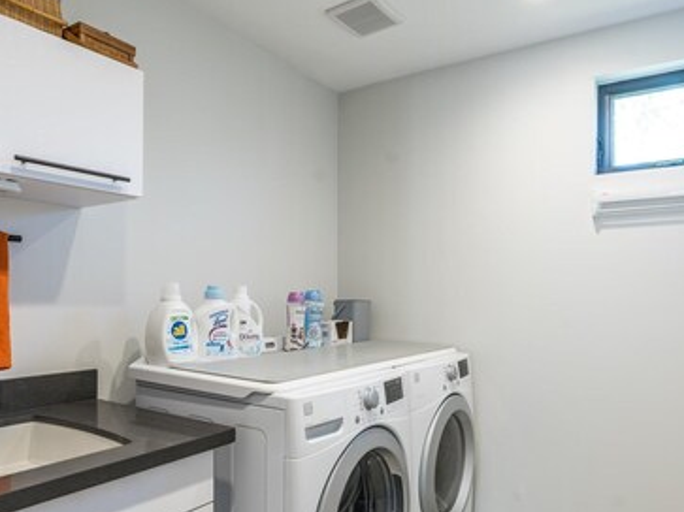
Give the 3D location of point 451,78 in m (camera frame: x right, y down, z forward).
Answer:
(0.54, -0.88, 2.75)

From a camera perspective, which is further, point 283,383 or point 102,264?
point 102,264

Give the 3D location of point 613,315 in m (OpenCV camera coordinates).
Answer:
(1.14, 0.26, 2.29)

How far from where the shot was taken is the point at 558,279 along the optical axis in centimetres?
241

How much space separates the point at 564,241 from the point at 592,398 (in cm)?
69

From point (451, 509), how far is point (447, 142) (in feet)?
5.67

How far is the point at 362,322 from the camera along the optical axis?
2731 millimetres

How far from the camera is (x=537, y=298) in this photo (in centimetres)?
245

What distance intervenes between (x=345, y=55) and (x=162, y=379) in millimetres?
1775

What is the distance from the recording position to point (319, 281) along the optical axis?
288 centimetres

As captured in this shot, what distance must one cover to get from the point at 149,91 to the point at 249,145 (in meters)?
0.56

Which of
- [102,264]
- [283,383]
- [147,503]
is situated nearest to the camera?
[147,503]

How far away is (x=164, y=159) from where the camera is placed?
2045 millimetres

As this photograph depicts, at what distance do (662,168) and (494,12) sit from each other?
93 cm

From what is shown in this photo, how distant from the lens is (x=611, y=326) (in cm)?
229

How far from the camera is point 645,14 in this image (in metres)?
2.29

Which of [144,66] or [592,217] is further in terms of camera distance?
[592,217]

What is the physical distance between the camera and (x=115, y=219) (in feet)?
6.07

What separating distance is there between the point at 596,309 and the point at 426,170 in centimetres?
104

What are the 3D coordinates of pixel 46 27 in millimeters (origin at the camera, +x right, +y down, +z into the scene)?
(-770, -589, 1383)

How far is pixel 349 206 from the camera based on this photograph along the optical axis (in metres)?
3.02

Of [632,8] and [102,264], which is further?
[632,8]

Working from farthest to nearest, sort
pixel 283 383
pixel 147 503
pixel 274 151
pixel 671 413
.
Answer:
pixel 274 151 → pixel 671 413 → pixel 283 383 → pixel 147 503
